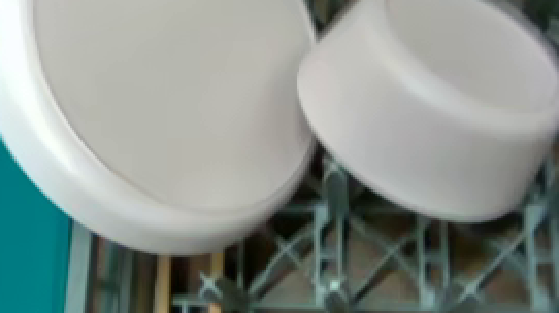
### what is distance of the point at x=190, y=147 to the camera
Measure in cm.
around 28.3cm

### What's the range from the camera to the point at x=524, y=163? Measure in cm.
around 28.0cm

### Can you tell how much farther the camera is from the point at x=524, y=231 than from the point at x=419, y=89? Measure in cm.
around 8.4cm

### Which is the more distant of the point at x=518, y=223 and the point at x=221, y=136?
the point at x=518, y=223

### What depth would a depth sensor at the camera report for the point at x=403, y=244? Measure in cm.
around 35.2cm

